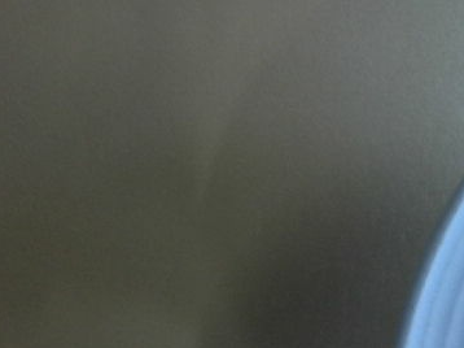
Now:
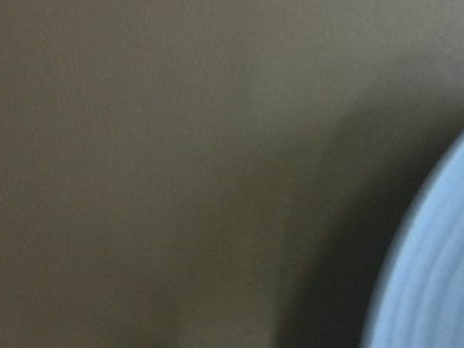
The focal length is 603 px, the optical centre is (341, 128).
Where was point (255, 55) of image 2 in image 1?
[304, 100]
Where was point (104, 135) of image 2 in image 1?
[181, 172]
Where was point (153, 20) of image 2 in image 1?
[221, 73]
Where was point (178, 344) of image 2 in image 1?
[239, 346]
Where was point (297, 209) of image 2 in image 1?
[336, 231]
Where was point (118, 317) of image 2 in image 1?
[192, 324]
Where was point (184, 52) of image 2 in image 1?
[246, 99]
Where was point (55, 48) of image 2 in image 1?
[142, 99]
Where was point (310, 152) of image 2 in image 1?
[347, 182]
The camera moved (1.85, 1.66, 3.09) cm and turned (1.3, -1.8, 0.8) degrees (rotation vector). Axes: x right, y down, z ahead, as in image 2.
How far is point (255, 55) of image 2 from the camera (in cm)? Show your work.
Match in image 1: (304, 100)
Lens distortion: small
Corrected for the turn = (304, 100) rotated by (-1.3, 1.8, -0.8) degrees = (323, 114)
Parallax in x = 323 - 255 = 68 px
Pixels from centre = 323 - 341 = -18 px
Depth = (focal length * move right - pixels from centre * move ahead) / parallax = (603 * 1.85 - (-18) * 3.09) / 68 = (1115.55 - (-55.62)) / 68 = 1171.17 / 68 = 17.2 cm
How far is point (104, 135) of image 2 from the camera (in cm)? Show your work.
Match in image 1: (181, 172)
Lens distortion: small
Corrected for the turn = (181, 172) rotated by (-1.3, 1.8, -0.8) degrees = (202, 187)
Parallax in x = 202 - 104 = 98 px
Pixels from centre = 202 - 341 = -139 px
Depth = (focal length * move right - pixels from centre * move ahead) / parallax = (603 * 1.85 - (-139) * 3.09) / 98 = (1115.55 - (-429.51)) / 98 = 1545.06 / 98 = 15.8 cm
